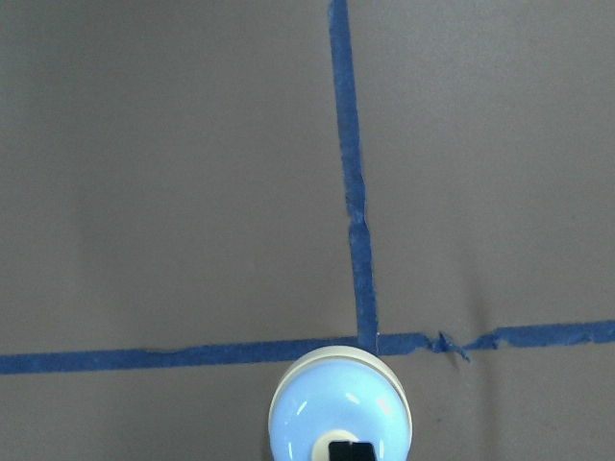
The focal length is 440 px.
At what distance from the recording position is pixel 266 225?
219 millimetres

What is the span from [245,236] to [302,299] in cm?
4.1

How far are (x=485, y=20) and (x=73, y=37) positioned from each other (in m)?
0.209

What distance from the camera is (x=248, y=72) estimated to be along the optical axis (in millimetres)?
223

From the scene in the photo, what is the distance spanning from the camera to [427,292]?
21.2cm

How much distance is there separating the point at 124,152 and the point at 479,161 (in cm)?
17.6

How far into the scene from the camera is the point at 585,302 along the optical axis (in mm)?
207

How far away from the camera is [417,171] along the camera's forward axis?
215 mm

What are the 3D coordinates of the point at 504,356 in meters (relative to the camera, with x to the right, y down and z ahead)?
(0.092, 0.060, 0.208)

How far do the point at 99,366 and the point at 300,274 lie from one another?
0.364ft

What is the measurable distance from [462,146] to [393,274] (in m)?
0.070

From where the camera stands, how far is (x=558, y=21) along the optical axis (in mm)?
213

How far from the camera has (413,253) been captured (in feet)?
0.700

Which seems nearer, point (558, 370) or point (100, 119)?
point (558, 370)

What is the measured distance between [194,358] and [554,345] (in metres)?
0.172

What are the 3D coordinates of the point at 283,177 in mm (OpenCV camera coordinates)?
(-12, -26, 219)

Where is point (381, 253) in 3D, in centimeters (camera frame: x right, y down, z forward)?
(3.5, 1.2, 21.4)

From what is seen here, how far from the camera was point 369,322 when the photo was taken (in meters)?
0.213

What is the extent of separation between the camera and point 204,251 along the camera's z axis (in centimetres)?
22.1
